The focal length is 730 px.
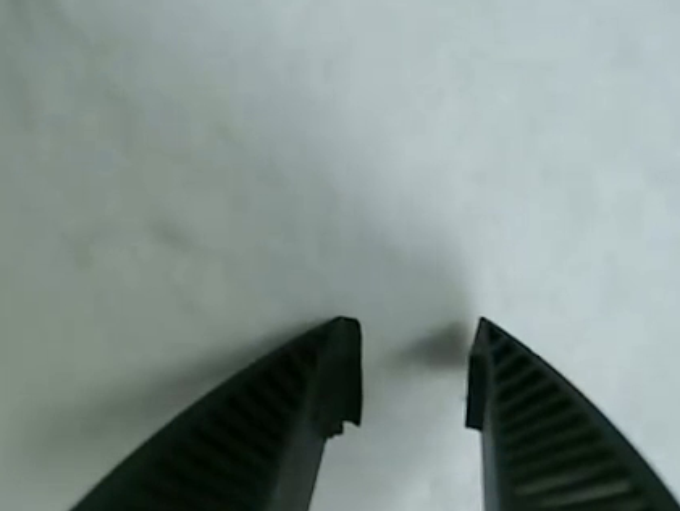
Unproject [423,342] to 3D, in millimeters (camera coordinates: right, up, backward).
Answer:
(14, -15, -125)

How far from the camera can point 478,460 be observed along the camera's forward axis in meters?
0.129

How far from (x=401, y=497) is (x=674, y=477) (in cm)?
5.2

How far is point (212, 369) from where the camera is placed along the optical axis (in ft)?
0.396

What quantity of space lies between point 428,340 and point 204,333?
37 mm

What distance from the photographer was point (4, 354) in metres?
0.116

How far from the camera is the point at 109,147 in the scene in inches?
4.46

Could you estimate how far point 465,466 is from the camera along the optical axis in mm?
129

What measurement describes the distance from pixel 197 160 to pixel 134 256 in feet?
0.058

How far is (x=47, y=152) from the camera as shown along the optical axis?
0.112m

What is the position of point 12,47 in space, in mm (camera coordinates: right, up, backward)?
(-48, 30, -109)

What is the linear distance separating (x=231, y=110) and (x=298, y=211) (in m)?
0.019

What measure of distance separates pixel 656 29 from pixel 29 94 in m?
0.101

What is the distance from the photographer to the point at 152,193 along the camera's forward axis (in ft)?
0.378

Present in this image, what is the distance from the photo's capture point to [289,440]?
0.099 metres

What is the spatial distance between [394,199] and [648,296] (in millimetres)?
50

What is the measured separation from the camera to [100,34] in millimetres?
111

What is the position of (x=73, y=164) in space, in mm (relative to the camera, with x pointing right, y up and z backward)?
(-40, 14, -113)
